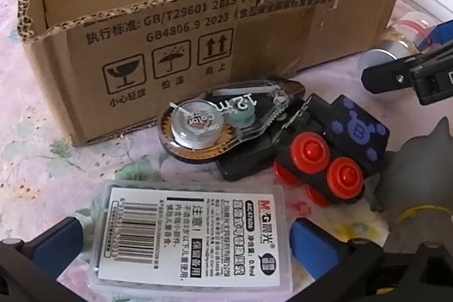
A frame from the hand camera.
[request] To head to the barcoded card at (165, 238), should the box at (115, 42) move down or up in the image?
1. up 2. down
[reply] 2
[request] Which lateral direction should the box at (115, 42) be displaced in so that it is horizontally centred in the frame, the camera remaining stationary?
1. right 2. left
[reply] 1
